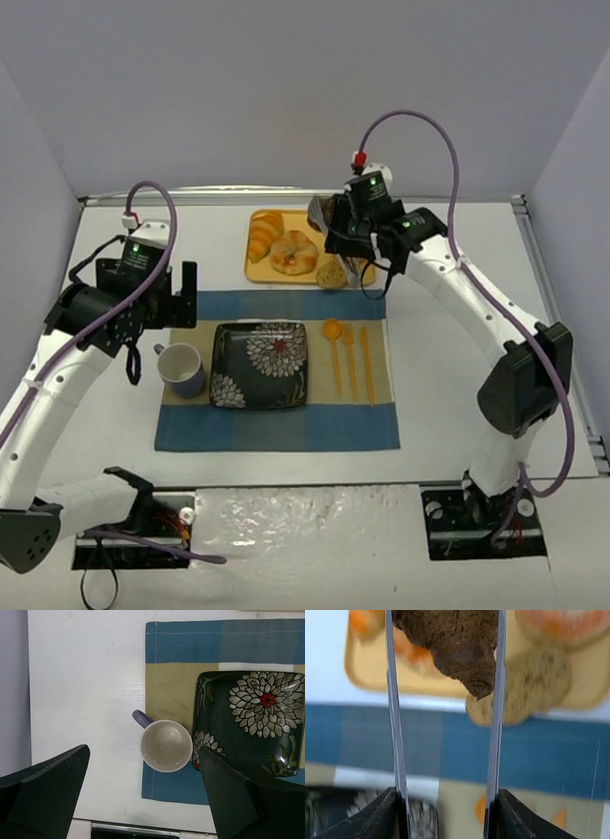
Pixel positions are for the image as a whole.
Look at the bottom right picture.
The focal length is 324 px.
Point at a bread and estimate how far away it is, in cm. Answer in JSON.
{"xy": [453, 644], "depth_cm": 16.0}
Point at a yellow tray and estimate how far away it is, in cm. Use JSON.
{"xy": [371, 676], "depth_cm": 39.5}
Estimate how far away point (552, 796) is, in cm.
34.1
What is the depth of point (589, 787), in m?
0.33
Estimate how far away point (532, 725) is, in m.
0.34
